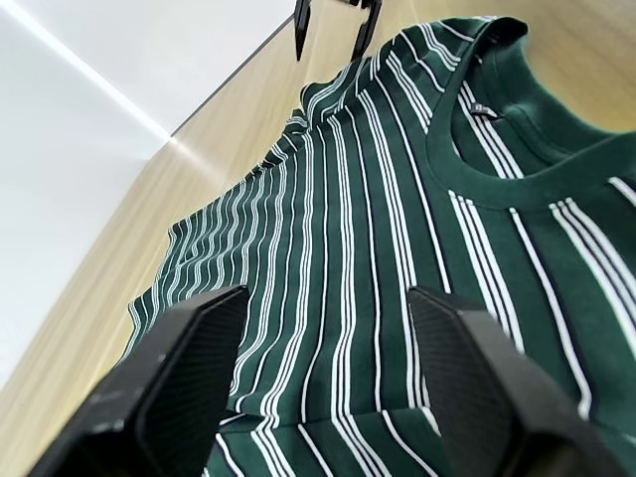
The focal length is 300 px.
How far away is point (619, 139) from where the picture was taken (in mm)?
119

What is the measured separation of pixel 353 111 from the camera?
11.07 inches

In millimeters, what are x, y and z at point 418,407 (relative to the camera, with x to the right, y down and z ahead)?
(38, 58, 117)

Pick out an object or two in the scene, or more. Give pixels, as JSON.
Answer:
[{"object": "striped fabric", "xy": [338, 259]}]

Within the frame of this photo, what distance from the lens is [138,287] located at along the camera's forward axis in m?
0.415

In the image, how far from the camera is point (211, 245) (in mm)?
346

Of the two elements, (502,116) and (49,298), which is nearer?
(502,116)

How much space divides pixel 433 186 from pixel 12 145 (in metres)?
0.914

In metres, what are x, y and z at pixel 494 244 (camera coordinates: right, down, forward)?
(0.078, -0.006, 0.136)

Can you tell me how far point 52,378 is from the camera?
42.0 cm

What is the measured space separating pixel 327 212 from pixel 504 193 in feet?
0.397

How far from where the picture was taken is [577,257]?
113mm

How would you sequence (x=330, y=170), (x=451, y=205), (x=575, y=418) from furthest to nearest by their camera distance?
(x=330, y=170) > (x=451, y=205) > (x=575, y=418)

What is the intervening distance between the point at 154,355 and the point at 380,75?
11.69 inches

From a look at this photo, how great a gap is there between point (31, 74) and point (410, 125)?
3.226ft

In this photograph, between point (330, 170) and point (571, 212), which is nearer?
point (571, 212)

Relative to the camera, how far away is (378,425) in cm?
12.2

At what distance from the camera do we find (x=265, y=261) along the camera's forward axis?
0.824ft
